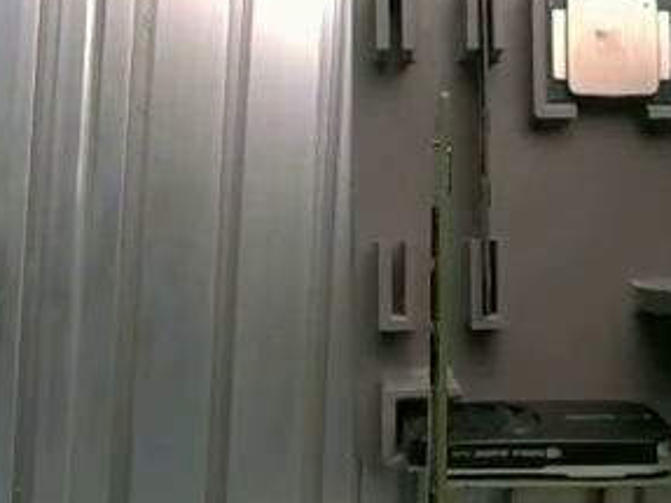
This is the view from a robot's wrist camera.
1. Let me check the distance from the grey parts holder at pixel 583,281 to pixel 517,256. [inches] Answer in a sentence.
The distance from the grey parts holder at pixel 583,281 to pixel 517,256 is 1.2 inches.
2. Find the depth of the grey parts holder at pixel 583,281. [inches] Answer in a sentence.
In this image, the depth of the grey parts holder at pixel 583,281 is roughly 14.9 inches.
3. depth from camera for pixel 75,171
[inches] Tell me briefly.
Pixel 75,171 lies at roughly 15.4 inches from the camera.
4. Check whether the distance from the camera to pixel 669,354 is below 8 inches.
No
5. Can you tell how far pixel 237,134 is from the camera? [inches] Tell me briefly.
The camera's distance to pixel 237,134 comes out to 15.4 inches.
6. Guess how far pixel 559,136 is from the lens. [inches] Tell me briefly.
Pixel 559,136 is at a depth of 14.9 inches.
